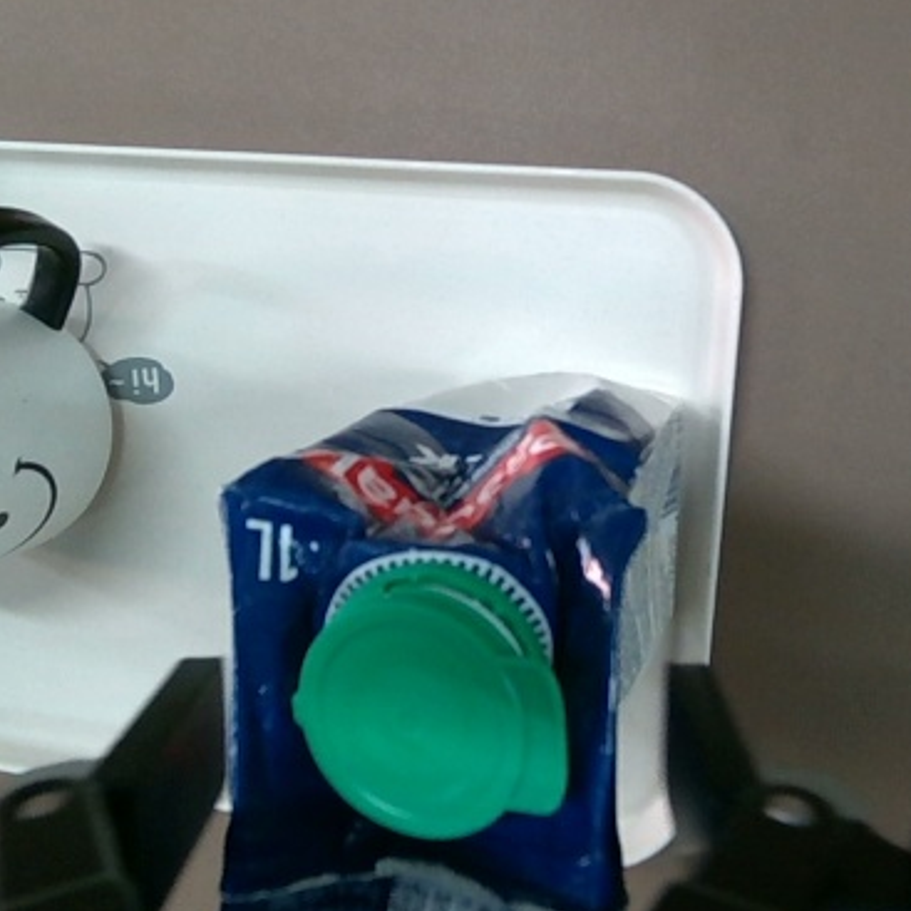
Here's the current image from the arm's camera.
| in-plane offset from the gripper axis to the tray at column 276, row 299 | 0.069 m to the left, then 0.059 m up. |
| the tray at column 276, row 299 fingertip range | 0.192 m. |
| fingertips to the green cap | 0.052 m. |
